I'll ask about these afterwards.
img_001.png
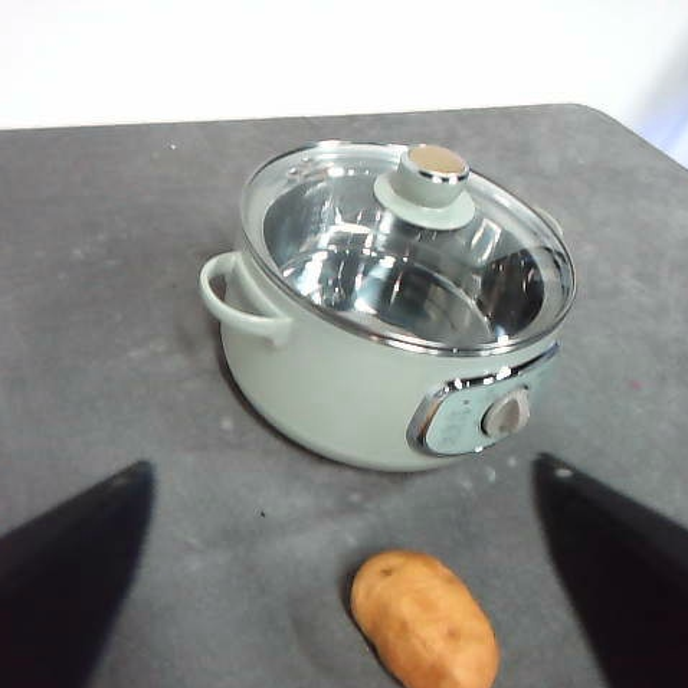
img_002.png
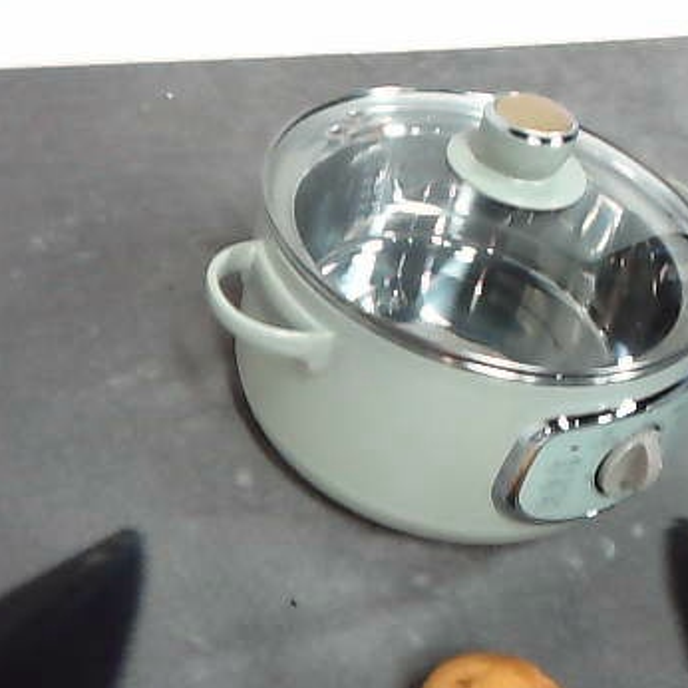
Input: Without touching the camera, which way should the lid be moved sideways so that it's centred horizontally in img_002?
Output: left
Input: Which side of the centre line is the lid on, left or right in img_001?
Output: right
